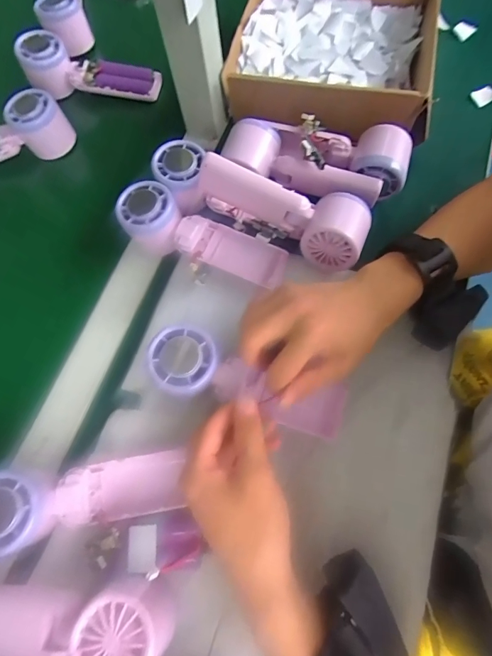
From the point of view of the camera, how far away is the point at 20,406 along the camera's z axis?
1.894 ft

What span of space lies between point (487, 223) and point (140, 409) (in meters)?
0.353

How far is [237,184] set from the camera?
14.22 inches

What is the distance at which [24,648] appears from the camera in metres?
0.275

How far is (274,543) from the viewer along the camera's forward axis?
0.252 meters

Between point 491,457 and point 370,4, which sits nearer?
point 491,457

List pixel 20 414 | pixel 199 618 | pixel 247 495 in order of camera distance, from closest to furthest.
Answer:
pixel 247 495 < pixel 199 618 < pixel 20 414

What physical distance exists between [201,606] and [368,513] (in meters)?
0.146

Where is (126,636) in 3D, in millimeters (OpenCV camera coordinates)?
(-74, 190, 261)

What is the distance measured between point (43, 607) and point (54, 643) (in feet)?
0.075

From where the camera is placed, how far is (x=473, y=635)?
37.5 centimetres

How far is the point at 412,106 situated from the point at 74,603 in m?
0.507

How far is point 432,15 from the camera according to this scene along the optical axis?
1.631ft

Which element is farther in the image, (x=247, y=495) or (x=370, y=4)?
(x=370, y=4)

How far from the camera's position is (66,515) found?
0.317 metres

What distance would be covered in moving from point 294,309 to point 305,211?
117 millimetres

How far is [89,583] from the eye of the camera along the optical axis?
11.69 inches

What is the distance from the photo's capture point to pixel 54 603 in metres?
0.289

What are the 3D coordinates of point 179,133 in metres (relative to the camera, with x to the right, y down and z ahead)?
(-0.085, -0.248, 0.498)

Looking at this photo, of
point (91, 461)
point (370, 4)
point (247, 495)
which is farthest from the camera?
point (370, 4)

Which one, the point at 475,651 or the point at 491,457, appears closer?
the point at 491,457

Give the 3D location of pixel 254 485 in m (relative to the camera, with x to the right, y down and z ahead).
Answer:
(0.006, 0.101, 0.264)

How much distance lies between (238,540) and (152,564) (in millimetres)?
90
